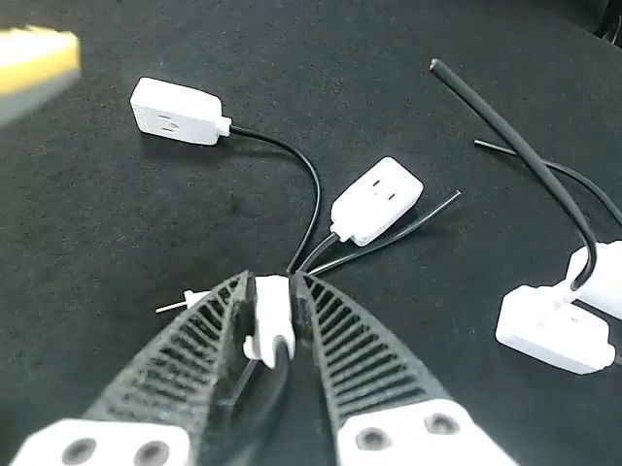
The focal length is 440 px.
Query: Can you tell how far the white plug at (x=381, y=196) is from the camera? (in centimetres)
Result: approximately 24.6 centimetres
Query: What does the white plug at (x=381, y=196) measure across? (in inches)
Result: approximately 1.3 inches
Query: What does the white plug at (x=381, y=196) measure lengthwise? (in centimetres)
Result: approximately 5.4 centimetres
